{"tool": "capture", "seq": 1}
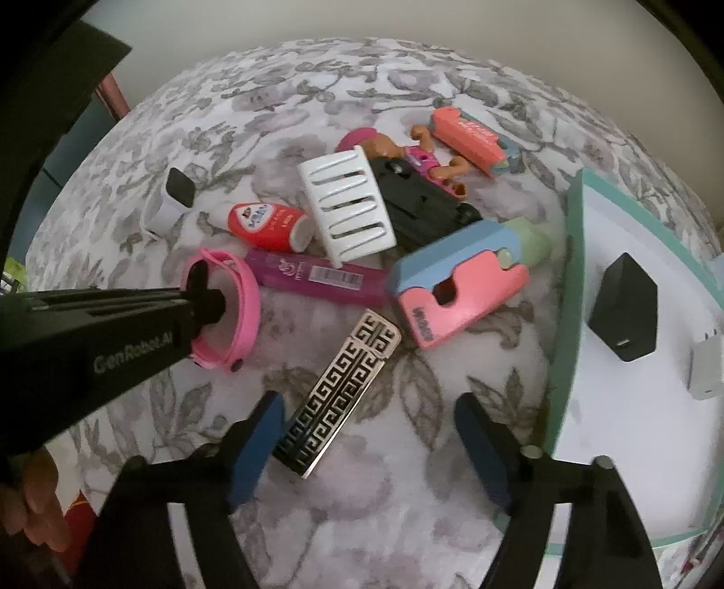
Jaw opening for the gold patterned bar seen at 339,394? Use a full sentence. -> The width across the gold patterned bar seen at 339,394 works out to 0.8 in.
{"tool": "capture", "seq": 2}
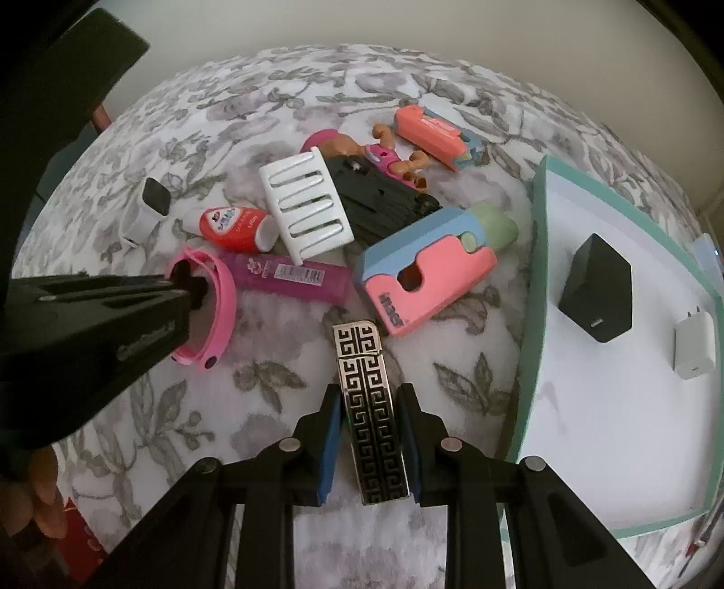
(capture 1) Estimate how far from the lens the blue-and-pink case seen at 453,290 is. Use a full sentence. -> The blue-and-pink case seen at 453,290 appears at a camera distance of 4.6 in.
